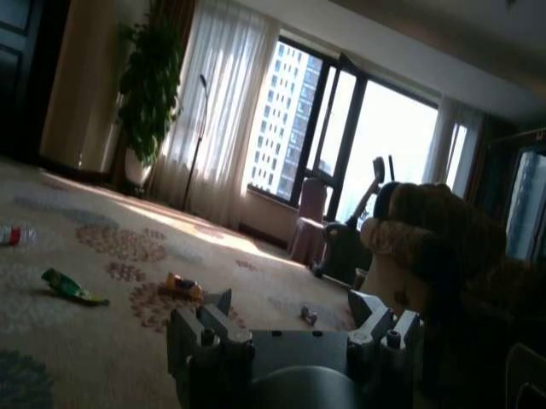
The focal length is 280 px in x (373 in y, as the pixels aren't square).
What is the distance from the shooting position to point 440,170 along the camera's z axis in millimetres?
4088

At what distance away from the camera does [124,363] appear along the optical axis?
2.904 feet

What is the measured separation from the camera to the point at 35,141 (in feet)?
9.421

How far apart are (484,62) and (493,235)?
1917 mm

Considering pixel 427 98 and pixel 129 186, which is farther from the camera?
pixel 427 98

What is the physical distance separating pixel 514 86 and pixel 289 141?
2.774 metres

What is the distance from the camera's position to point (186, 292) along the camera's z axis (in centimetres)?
147.3

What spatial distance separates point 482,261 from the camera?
6.729 feet

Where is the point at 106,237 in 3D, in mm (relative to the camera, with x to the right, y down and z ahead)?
(-1103, 148, 1796)

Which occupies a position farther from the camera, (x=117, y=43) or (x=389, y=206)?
(x=117, y=43)

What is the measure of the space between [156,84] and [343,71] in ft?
8.513

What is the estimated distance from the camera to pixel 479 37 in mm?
3124

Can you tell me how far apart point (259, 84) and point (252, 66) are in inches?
9.12

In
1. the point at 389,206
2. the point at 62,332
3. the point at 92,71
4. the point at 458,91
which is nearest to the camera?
the point at 62,332

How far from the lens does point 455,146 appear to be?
4149 millimetres

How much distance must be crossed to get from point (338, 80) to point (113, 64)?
9.484 ft

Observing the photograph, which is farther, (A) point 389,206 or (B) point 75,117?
(B) point 75,117

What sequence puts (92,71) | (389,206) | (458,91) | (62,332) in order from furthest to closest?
(458,91) > (92,71) > (389,206) > (62,332)

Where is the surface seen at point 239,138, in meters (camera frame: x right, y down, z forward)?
(-0.518, -0.728, 3.922)

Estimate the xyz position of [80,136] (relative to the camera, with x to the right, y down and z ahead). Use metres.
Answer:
(-2.104, -0.568, 2.976)

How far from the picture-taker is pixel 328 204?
165.75 inches

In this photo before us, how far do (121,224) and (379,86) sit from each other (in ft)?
12.444

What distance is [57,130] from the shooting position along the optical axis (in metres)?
2.953
